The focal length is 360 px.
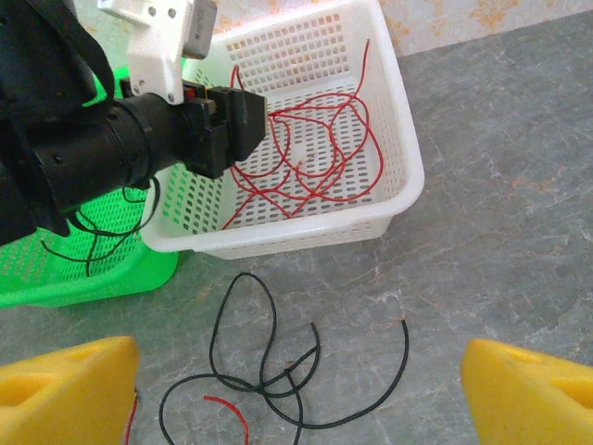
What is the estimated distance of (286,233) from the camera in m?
0.298

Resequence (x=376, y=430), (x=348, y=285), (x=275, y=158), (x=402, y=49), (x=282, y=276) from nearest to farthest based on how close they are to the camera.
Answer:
1. (x=376, y=430)
2. (x=348, y=285)
3. (x=282, y=276)
4. (x=275, y=158)
5. (x=402, y=49)

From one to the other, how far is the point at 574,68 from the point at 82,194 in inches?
21.44

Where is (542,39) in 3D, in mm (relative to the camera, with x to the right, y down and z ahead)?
(324, -241, 480)

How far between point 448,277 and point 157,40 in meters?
0.315

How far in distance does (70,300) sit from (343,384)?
0.320 meters

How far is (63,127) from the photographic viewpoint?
0.695 feet

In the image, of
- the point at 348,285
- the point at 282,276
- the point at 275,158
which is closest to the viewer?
the point at 348,285

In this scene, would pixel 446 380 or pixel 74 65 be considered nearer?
pixel 74 65

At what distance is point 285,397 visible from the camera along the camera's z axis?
32.9 centimetres

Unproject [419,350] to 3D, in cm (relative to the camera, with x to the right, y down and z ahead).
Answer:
(10.5, 11.6, 31.9)

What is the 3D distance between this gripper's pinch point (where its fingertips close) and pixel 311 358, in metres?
0.266

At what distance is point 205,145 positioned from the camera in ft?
0.887

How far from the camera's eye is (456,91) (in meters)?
0.472

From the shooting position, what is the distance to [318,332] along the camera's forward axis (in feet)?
1.157

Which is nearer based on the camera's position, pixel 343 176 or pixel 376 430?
pixel 376 430

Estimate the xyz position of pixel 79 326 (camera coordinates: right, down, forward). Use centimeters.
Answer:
(-26.9, 13.0, 43.6)

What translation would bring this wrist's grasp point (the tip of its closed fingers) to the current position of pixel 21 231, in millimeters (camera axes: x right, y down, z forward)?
(-151, -29, 100)

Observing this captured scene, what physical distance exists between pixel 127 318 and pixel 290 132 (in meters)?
0.315

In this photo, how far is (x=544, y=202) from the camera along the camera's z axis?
1.178 feet

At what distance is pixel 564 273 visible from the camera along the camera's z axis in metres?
0.320

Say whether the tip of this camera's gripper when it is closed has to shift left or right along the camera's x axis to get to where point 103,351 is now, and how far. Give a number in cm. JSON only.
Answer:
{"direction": "left", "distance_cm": 4.4}

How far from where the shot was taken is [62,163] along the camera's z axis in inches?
8.08

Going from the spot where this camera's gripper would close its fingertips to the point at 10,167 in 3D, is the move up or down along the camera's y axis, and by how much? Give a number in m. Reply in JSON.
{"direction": "up", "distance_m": 0.063}

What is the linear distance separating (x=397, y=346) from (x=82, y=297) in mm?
344

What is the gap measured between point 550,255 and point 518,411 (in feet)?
1.051

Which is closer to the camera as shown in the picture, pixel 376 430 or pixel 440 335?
pixel 376 430
